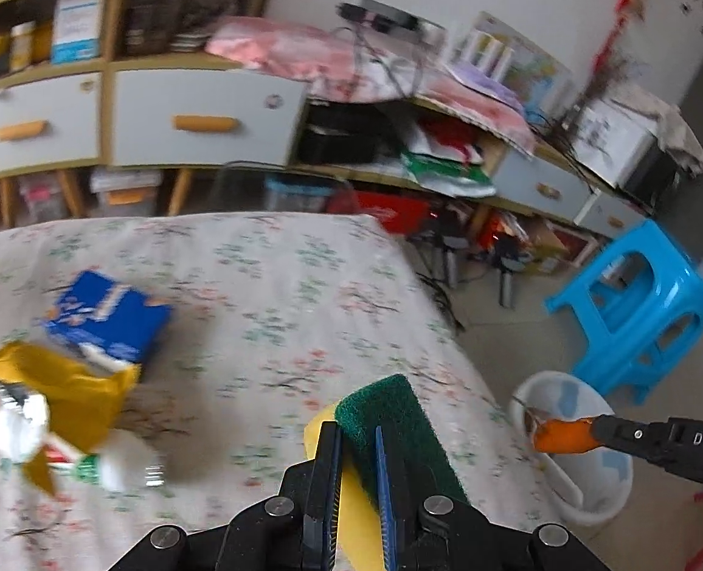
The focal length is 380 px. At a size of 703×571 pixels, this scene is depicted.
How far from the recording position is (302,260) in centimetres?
37.4

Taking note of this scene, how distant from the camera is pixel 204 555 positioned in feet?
0.182

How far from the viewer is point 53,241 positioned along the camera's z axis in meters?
0.284

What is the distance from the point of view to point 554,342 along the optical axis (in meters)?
0.988

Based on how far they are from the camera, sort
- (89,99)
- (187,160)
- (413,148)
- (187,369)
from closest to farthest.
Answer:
(187,369) → (89,99) → (187,160) → (413,148)

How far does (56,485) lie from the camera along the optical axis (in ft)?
0.507

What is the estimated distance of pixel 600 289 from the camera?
1.094m

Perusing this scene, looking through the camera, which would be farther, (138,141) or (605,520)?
(138,141)

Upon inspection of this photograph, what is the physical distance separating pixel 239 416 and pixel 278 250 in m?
0.184

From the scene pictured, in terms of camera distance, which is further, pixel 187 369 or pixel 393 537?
pixel 187 369

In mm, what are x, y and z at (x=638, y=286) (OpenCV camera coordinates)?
(972, -36, 995)

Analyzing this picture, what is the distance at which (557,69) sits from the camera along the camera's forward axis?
39.25 inches

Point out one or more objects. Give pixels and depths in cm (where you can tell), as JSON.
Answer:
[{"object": "floral tablecloth", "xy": [263, 292], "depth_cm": 32.8}, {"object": "yellow wrapper", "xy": [67, 384]}, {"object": "blue box", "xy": [107, 320], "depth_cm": 22.8}]

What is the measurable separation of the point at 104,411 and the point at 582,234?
1597 mm

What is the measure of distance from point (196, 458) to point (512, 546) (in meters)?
0.209

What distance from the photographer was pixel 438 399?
30.1cm

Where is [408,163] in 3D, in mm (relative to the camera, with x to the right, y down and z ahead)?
(142, -313, 910)

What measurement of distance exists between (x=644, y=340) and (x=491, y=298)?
469mm
